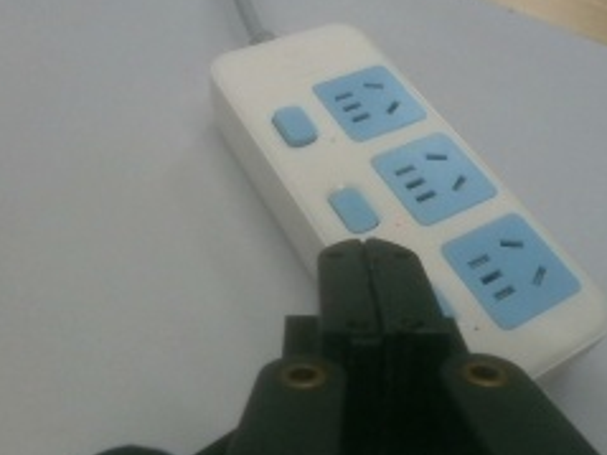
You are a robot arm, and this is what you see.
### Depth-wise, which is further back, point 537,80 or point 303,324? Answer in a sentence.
As for point 537,80 and point 303,324, the farther away is point 537,80.

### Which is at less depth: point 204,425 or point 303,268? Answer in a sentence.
Between point 204,425 and point 303,268, the lens is nearest to point 204,425.

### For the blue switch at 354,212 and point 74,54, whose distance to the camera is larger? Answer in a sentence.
Checking the blue switch at 354,212 against point 74,54, the farther from the camera turns out to be point 74,54.

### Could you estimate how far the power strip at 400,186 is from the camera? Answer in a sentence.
Relative to the camera, the power strip at 400,186 sits at a depth of 19.0 cm.

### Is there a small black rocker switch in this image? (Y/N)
N

